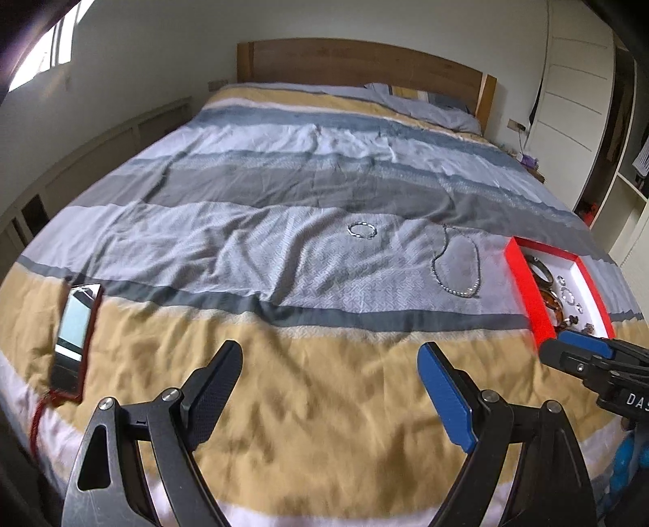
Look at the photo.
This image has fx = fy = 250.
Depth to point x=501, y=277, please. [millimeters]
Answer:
308
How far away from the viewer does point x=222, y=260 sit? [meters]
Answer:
0.282
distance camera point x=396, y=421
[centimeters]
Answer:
17.0
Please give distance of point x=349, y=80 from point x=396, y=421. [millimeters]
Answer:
1821
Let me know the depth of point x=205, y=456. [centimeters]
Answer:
13.8
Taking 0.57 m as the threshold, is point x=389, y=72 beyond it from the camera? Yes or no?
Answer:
yes
